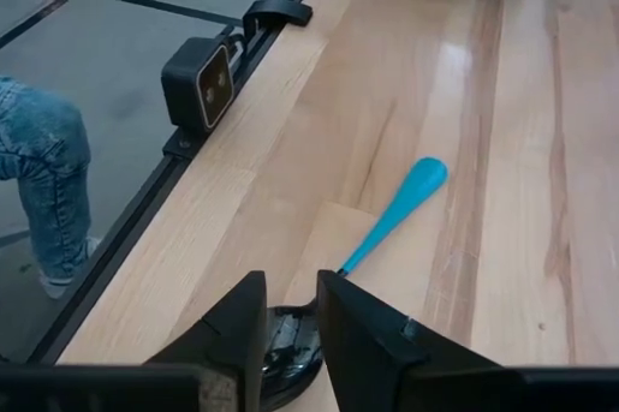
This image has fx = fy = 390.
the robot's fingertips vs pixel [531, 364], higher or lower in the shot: higher
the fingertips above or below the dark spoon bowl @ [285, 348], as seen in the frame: above
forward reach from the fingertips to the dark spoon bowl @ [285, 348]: 4.2 cm
